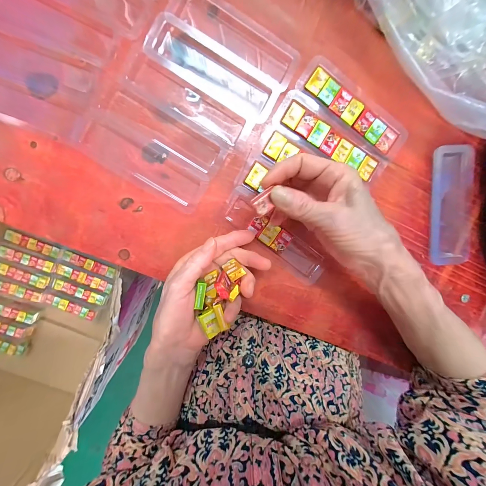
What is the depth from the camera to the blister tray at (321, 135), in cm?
25.7
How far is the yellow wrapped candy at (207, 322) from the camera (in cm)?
21.2
